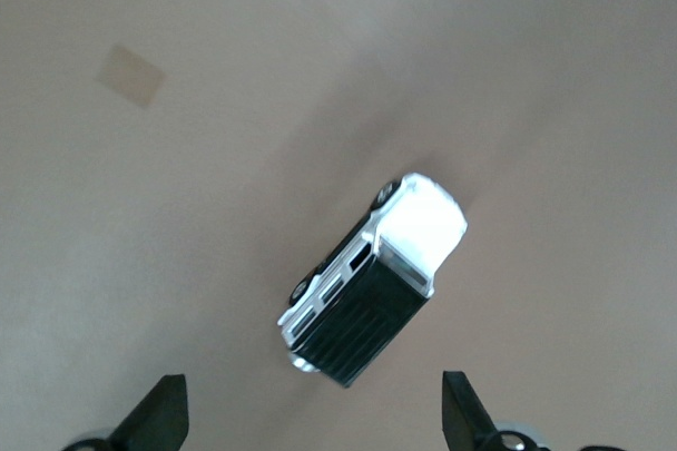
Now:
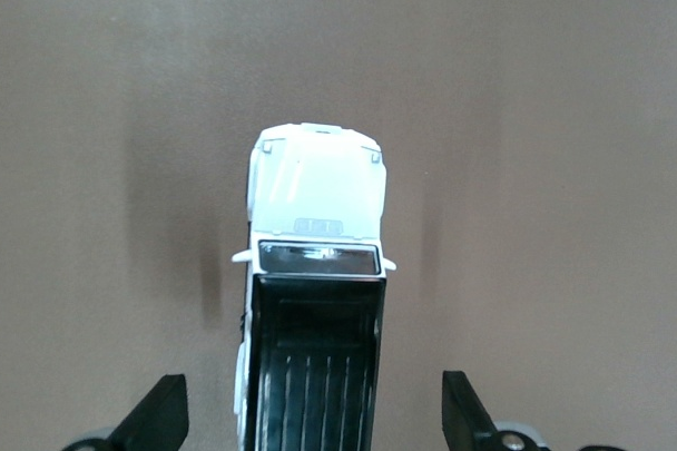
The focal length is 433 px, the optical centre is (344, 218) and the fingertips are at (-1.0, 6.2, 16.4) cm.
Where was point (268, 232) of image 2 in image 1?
[387, 234]
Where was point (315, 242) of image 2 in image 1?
[405, 257]
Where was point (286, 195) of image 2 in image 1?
[405, 221]
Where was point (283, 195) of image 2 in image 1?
[404, 220]
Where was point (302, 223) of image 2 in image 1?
[404, 242]
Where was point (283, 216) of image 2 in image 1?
[398, 231]
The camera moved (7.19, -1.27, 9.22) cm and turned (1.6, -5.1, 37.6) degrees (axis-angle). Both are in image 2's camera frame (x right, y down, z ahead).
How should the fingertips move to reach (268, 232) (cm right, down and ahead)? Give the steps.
Match in image 1: (387, 234)
Lens distortion: small
Without the rotation = (387, 234) rotated by (-1.6, 5.1, -37.6) degrees = (428, 203)
Disparity in x = 428 - 268 = 160 px
Pixels from centre = 428 - 344 = 84 px
Depth = (focal length × move right - pixels from centre × move ahead) / disparity = (433 × 7.19 - 84 × 9.22) / 160 = (3113.27 - 774.48) / 160 = 2338.79 / 160 = 14.6 cm
Right of the camera = (x - centre x) × depth / focal length = (268 - 344) × 14.6 / 433 = -2.6 cm
Down from the camera = (y - centre y) × depth / focal length = (232 - 218) × 14.6 / 433 = 0.5 cm
Offset = (right, down, depth) - fingertips = (-2.6, 0.5, 14.6) - (-1.0, 6.2, 16.4) = (-1.6, -5.7, -1.8) cm
Between the fingers? no
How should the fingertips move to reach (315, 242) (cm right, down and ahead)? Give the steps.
Match in image 1: (405, 257)
Lens distortion: small
Without the rotation = (405, 257) rotated by (-1.6, 5.1, -37.6) degrees = (458, 211)
Disparity in x = 458 - 315 = 143 px
Pixels from centre = 458 - 344 = 114 px
Depth = (focal length × move right - pixels from centre × move ahead) / disparity = (433 × 7.19 - 114 × 9.22) / 143 = (3113.27 - 1051.08) / 143 = 2062.19 / 143 = 14.4 cm
Right of the camera = (x - centre x) × depth / focal length = (315 - 344) × 14.4 / 433 = -1.0 cm
Down from the camera = (y - centre y) × depth / focal length = (242 - 218) × 14.4 / 433 = 0.8 cm
Offset = (right, down, depth) - fingertips = (-1.0, 0.8, 14.4) - (-1.0, 6.2, 16.4) = (0.0, -5.4, -2.0) cm
Between the fingers? no
